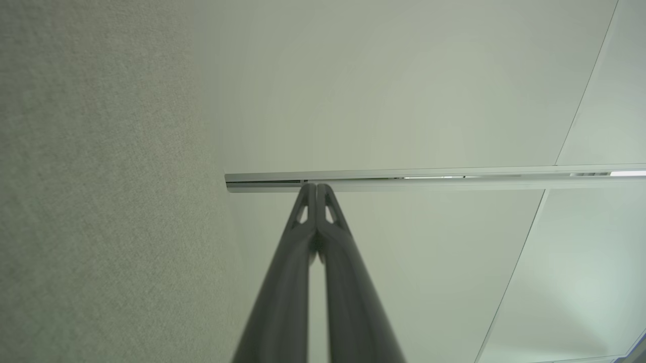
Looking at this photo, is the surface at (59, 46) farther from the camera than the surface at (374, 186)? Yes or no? No.
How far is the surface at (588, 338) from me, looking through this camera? 103.9 cm.
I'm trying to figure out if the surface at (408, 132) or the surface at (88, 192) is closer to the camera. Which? The surface at (88, 192).
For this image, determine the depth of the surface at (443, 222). 81.7 cm.
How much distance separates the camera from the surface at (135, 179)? 20.4 cm.
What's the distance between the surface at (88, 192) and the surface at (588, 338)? 179.7 cm.
